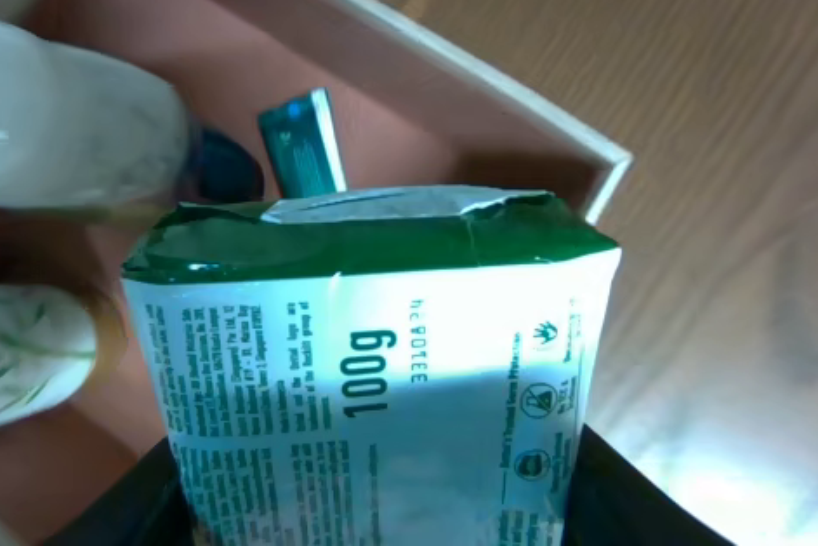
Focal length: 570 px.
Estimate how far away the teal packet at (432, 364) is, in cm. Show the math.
Real size ≈ 4.8 cm
Edge pixels: (147, 363), (592, 366)
Size in the image = √((592 - 147)² + (366 - 363)²) = 445 px
Distance = focal length · real size / size in the image = 570 · 4.8 / 445 = 6.1 cm
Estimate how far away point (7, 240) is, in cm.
24.6
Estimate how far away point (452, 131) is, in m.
0.222
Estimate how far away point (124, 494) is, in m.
0.064
